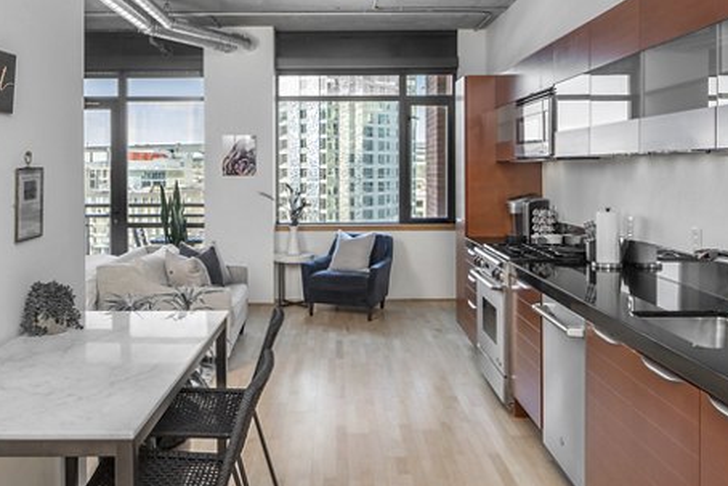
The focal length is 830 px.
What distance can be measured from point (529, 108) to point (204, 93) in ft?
14.5

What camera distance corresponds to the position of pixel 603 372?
3.17 metres

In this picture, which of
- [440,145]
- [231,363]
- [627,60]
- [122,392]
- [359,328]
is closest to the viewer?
[122,392]

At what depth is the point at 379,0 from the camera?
7.50 metres

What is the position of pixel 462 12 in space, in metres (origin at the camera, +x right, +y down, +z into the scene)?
(0.94, -2.21, 7.99)

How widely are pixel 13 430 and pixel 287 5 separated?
634 cm

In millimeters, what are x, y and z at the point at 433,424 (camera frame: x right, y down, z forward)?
(404, 1052, 4804)

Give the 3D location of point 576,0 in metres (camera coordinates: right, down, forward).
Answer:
(1.44, -1.65, 5.71)

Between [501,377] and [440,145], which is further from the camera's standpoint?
[440,145]

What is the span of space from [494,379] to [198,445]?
2.00 metres

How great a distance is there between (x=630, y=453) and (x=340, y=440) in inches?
76.5

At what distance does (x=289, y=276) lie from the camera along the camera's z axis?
919 cm

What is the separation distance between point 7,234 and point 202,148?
6.76m

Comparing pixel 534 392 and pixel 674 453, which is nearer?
pixel 674 453

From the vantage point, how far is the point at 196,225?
9.56m

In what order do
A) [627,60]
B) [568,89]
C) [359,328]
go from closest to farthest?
1. [627,60]
2. [568,89]
3. [359,328]

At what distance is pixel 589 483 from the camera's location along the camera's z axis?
341 centimetres

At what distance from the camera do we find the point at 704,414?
2.28 m

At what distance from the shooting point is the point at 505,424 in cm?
481

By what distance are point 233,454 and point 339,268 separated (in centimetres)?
644

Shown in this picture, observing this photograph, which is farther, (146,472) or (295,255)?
(295,255)

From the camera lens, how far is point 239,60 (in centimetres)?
874

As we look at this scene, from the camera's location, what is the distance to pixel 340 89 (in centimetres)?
932
